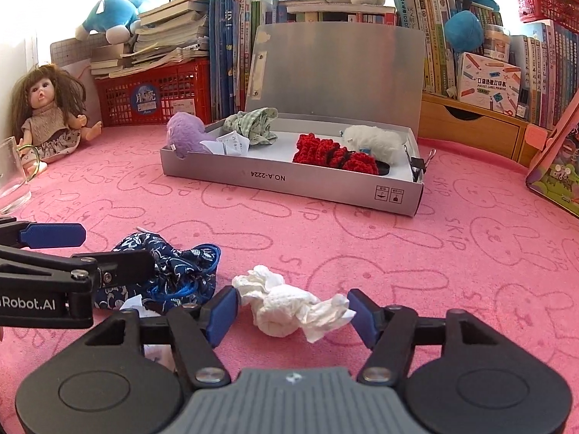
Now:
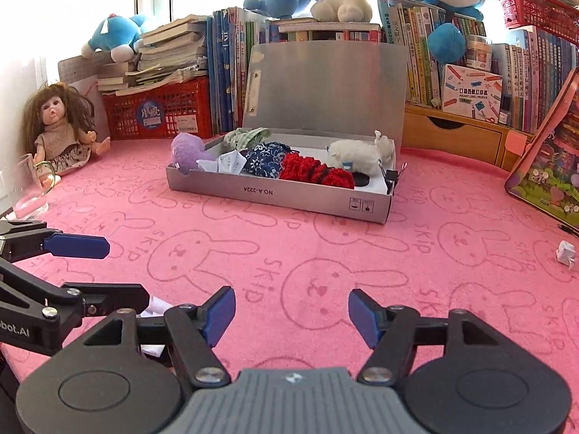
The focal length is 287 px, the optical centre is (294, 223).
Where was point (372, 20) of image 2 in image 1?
[386, 4]
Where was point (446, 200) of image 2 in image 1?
[471, 193]
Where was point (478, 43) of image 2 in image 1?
[496, 33]
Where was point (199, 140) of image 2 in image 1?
[198, 120]
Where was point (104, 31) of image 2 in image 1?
[100, 10]
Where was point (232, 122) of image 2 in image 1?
[233, 106]
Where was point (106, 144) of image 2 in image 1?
[96, 129]
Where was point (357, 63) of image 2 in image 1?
[372, 46]
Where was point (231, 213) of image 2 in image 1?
[236, 201]
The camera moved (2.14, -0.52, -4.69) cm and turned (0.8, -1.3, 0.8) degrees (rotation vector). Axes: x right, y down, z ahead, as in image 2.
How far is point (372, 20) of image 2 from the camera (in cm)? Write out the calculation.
Match in image 1: (386, 4)
Lens distortion: too large to triangulate
Estimated depth: about 48.0 cm
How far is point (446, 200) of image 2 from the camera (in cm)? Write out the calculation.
Match in image 1: (471, 193)
Lens distortion: too large to triangulate
Estimated depth: about 35.5 cm
